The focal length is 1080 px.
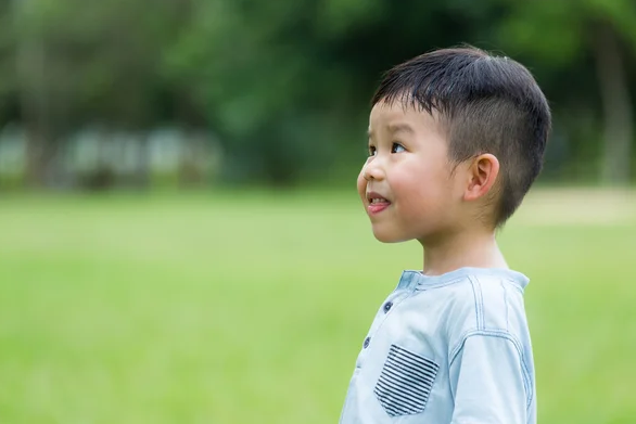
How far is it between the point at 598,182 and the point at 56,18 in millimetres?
19591

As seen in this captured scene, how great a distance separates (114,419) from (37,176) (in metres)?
37.3

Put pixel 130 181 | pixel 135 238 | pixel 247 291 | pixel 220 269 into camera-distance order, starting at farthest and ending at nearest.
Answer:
pixel 130 181 → pixel 135 238 → pixel 220 269 → pixel 247 291

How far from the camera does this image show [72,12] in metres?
37.0

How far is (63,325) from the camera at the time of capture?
7.12m

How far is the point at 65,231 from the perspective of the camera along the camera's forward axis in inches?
601

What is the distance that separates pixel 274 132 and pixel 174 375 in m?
25.9

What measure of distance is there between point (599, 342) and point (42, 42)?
34.1 m

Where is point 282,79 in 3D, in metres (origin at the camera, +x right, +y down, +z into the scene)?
(-0.98, -3.68, 30.03)

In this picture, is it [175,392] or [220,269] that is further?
[220,269]

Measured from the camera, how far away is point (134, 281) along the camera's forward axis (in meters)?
9.42

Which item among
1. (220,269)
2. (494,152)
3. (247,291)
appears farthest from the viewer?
(220,269)

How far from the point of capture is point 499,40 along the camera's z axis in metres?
27.4

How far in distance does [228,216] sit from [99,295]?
9420mm

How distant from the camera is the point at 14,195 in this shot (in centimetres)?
3032

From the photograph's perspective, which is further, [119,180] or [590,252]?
[119,180]

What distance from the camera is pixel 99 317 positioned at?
7490mm

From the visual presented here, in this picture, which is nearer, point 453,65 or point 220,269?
point 453,65

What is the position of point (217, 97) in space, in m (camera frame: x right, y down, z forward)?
(-2.97, -3.40, 31.91)

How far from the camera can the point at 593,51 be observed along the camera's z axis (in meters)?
27.1

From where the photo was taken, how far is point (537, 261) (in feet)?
33.4

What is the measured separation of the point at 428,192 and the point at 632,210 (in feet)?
53.6

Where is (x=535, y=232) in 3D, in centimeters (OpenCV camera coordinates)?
(283, 27, 1404)
